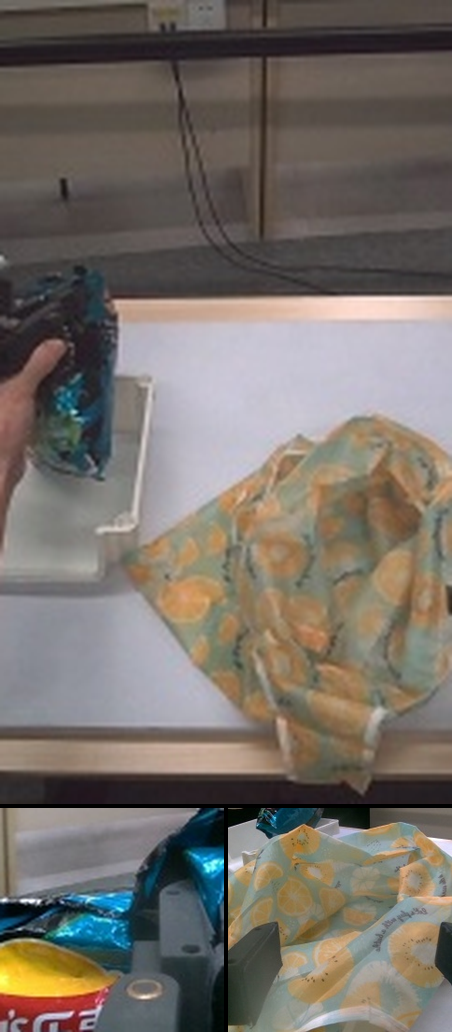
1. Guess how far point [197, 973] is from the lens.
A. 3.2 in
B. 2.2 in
A. 3.2 in
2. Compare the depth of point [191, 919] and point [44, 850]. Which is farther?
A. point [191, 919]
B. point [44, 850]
B. point [44, 850]
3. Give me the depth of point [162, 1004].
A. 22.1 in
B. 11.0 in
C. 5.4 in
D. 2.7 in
D. 2.7 in
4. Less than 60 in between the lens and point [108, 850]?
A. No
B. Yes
A. No
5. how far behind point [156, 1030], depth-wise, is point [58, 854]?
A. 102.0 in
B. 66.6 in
B. 66.6 in
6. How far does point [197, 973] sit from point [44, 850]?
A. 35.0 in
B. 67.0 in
B. 67.0 in
